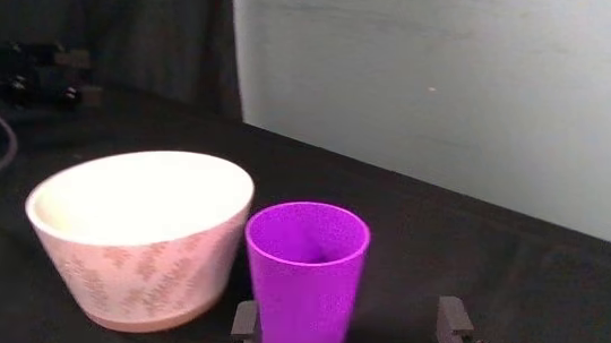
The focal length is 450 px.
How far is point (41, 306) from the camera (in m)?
0.285
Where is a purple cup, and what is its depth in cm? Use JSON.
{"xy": [308, 246], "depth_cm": 27.6}
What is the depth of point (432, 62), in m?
0.768
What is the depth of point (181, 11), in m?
0.959
